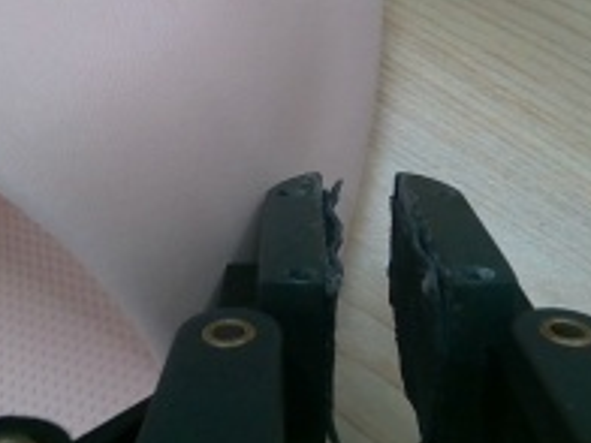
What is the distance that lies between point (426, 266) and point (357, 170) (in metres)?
0.06

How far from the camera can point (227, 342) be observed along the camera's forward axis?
70mm

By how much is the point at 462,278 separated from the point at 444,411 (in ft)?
0.05

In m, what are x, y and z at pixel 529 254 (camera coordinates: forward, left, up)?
(0.131, -0.047, -0.007)

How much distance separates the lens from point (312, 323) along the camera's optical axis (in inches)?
2.97

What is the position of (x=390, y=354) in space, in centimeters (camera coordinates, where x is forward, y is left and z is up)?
(13.0, -1.9, -2.6)

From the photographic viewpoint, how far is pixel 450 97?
0.467 ft

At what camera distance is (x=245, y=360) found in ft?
0.22

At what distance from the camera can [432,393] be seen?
7.7 cm

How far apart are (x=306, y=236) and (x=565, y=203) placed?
0.235 ft

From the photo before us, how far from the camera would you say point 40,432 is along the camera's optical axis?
0.06 m

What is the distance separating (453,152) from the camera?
5.47 inches

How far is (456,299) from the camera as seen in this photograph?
0.240 ft

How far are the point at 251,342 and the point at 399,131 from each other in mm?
83

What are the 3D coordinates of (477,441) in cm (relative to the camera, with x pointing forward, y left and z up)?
(7.7, -2.1, -2.6)

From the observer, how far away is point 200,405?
0.06 m
